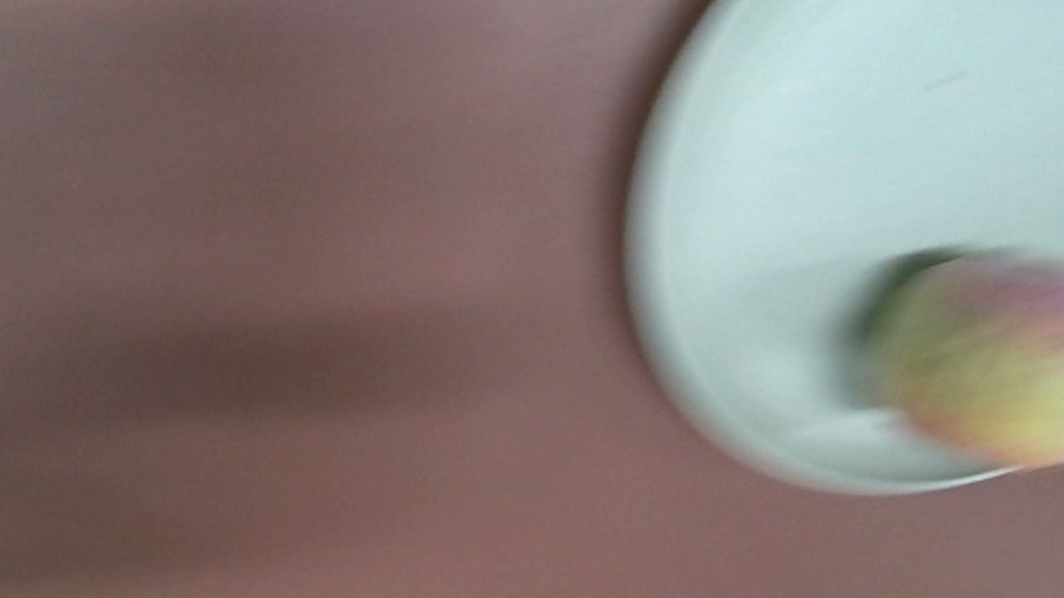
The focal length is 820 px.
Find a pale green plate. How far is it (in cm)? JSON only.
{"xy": [769, 183], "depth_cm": 27.9}
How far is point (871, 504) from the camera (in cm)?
34.7
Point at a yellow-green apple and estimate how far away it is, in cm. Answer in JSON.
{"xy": [999, 361], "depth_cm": 25.1}
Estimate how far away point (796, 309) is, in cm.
30.1
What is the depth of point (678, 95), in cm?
25.7
